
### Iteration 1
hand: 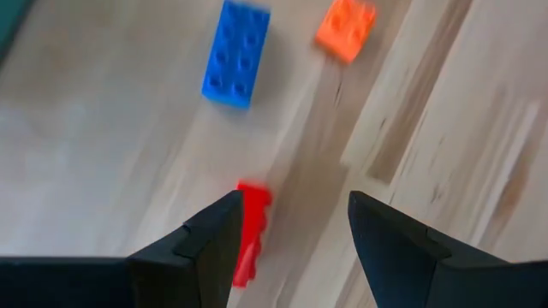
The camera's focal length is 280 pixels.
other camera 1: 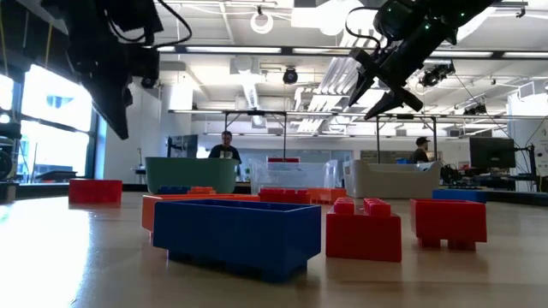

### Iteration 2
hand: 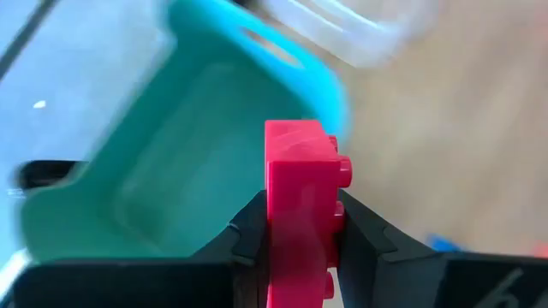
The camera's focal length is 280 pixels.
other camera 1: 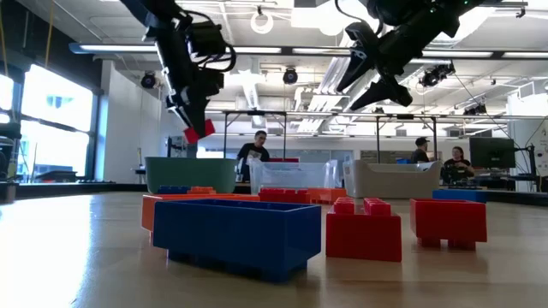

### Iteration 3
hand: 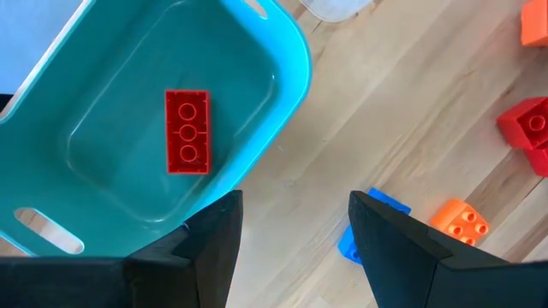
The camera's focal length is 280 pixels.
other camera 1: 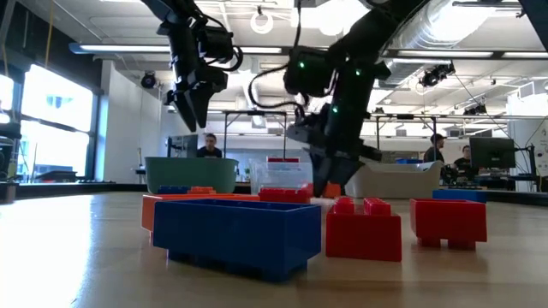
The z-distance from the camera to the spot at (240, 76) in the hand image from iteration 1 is 0.177 meters.
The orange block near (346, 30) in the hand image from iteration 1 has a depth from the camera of 0.182 meters.
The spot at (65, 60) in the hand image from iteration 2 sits 0.275 meters from the camera.
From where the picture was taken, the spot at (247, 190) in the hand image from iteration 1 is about 0.183 meters away.
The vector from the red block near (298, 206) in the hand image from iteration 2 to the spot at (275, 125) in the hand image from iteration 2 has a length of 0.033 meters.
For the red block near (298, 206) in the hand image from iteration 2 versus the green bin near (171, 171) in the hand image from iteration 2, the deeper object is the green bin.
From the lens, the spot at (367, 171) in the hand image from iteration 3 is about 0.247 meters away.
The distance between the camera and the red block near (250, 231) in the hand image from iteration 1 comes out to 0.173 meters.
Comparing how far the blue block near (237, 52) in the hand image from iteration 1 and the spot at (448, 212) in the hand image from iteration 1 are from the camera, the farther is the spot at (448, 212) in the hand image from iteration 1.
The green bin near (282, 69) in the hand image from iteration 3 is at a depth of 0.214 meters.
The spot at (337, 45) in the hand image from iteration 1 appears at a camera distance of 0.191 meters.
